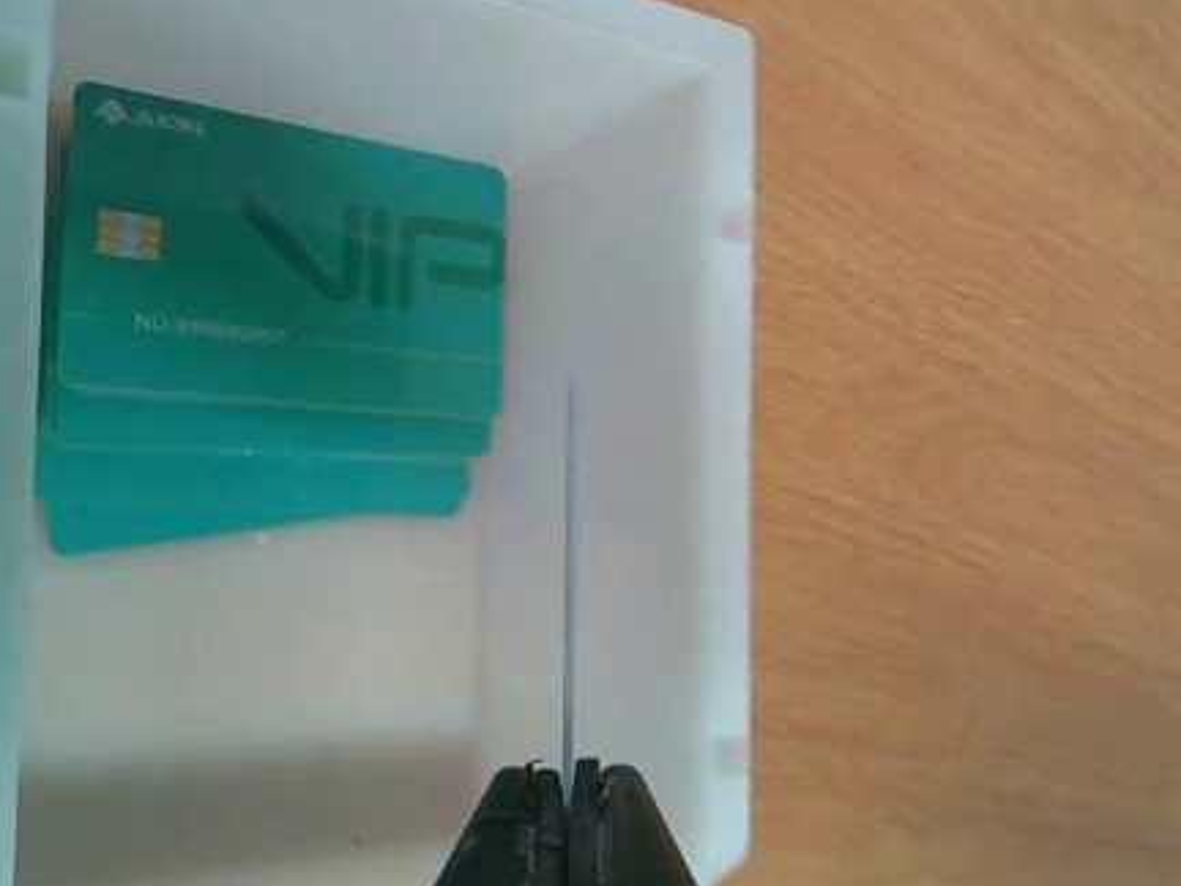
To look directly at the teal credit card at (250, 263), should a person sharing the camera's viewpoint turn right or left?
left
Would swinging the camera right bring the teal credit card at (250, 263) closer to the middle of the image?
no
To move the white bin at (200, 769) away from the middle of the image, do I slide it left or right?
left
